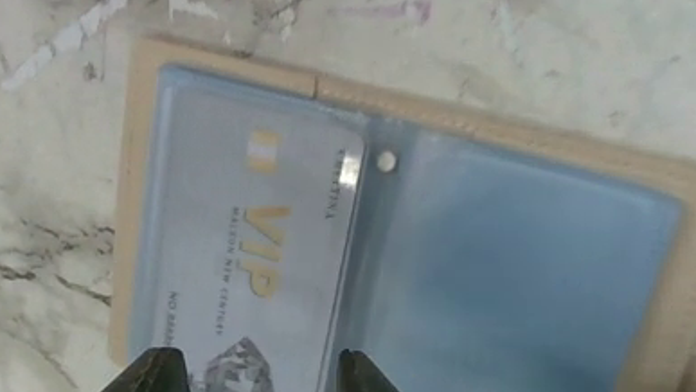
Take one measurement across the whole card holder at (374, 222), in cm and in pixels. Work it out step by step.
True size ≈ 16.2 cm
Edges: (120, 209), (695, 347)
Size in the image = √((695 - 120)² + (347 - 209)²) = 591 px
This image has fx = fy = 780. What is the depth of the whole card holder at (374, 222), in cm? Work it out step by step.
Depth = focal length · true size / size in the image = 780 · 16.2 / 591 = 21.4 cm
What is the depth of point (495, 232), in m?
0.18
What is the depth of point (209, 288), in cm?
22.2
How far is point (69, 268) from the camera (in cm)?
25.9
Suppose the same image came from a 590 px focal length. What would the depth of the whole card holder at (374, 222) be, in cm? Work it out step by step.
Depth = focal length · true size / size in the image = 590 · 16.2 / 591 = 16.2 cm
